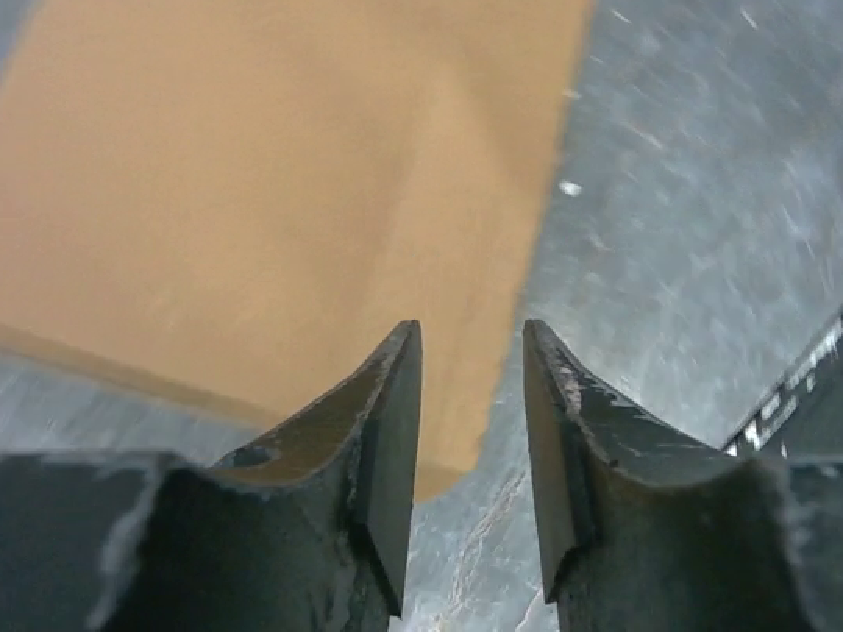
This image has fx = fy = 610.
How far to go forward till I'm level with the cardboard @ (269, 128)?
0.110 meters
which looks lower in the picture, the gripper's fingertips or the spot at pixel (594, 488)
the spot at pixel (594, 488)
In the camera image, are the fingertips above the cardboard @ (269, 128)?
no
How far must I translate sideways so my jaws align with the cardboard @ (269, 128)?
left: 0.077 meters
